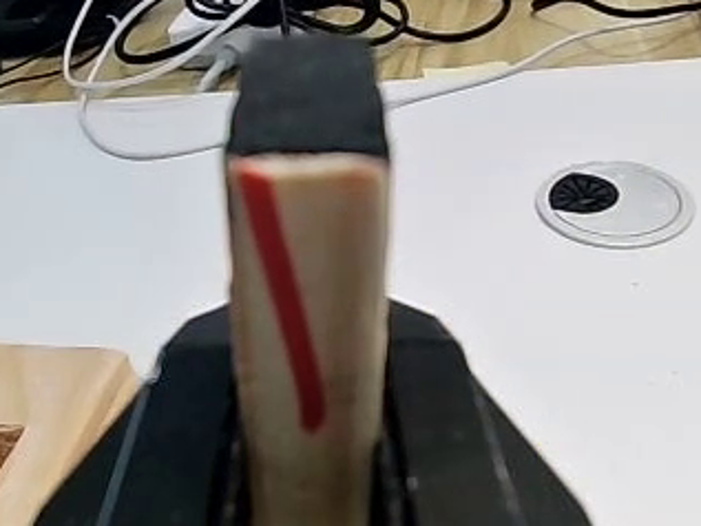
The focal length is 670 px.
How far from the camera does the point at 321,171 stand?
0.175ft

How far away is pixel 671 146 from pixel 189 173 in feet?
0.75

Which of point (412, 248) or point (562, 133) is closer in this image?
point (412, 248)

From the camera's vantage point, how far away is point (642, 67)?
1.200 ft

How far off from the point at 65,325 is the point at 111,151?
0.450 feet

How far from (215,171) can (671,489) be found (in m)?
0.24

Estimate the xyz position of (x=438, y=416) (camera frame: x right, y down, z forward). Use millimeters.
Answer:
(9, 15, 67)

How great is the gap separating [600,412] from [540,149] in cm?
15.0

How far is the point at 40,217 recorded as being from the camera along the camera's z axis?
1.071 feet

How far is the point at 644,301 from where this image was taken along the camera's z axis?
0.24 meters

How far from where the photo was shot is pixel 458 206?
293 millimetres

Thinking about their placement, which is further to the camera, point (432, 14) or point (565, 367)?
point (432, 14)

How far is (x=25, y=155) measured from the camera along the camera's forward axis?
37.9 centimetres

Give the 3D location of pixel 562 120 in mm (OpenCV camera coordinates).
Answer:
(103, -70, 335)

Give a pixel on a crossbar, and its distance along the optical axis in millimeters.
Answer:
[306, 365], 60 millimeters

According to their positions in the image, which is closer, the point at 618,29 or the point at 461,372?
the point at 461,372

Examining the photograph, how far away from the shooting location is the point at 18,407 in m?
0.20

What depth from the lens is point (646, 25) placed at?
1.370 feet
